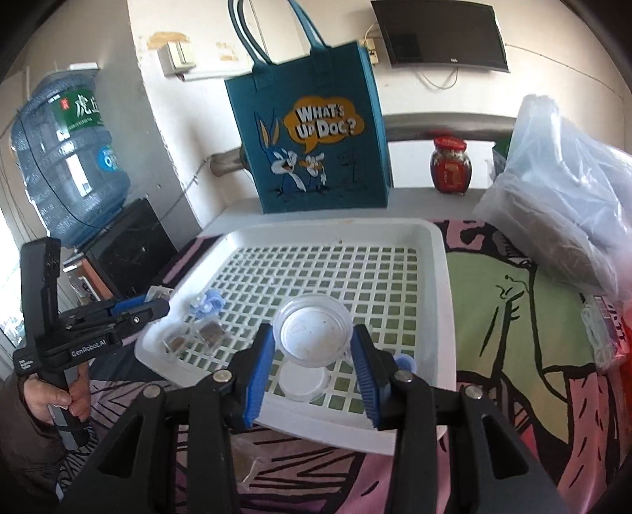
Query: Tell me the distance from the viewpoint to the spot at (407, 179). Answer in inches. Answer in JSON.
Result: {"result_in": 55.7}
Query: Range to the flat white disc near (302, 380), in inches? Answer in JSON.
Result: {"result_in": 6.7}
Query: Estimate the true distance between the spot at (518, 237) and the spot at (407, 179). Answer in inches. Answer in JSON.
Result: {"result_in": 53.1}
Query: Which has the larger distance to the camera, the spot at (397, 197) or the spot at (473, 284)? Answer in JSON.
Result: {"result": "spot at (397, 197)"}
